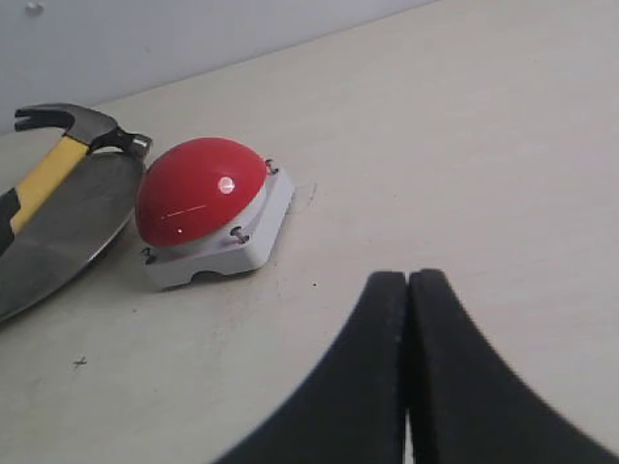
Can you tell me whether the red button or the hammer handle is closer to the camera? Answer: The red button
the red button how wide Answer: 3.4 inches
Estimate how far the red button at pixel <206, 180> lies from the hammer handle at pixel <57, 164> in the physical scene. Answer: 5.8 inches
